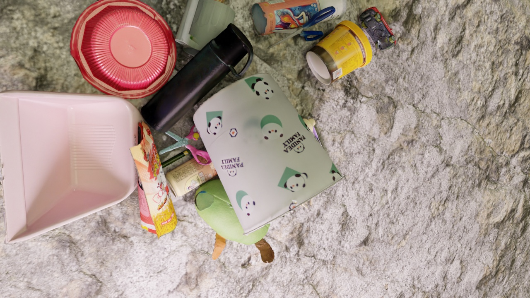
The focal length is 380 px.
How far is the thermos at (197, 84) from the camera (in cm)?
71.4
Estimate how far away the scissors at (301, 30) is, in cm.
85.1
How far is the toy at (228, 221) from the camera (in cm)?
85.7
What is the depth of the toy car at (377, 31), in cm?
97.4
